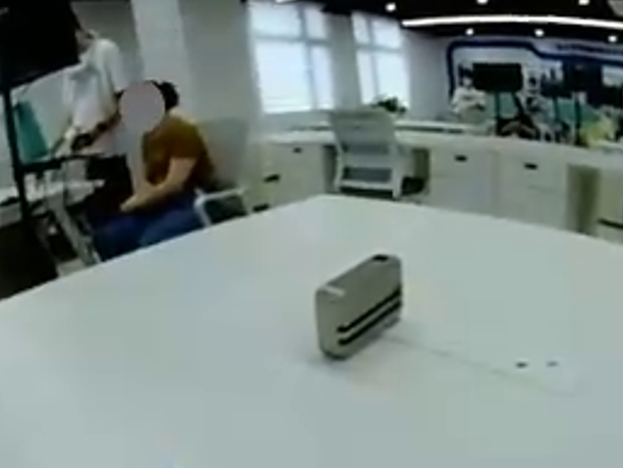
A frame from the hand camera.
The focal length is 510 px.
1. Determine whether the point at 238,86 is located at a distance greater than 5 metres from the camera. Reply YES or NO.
NO
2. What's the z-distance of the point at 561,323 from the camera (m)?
0.515 metres from the camera.
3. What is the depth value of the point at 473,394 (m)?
0.390 metres or so.
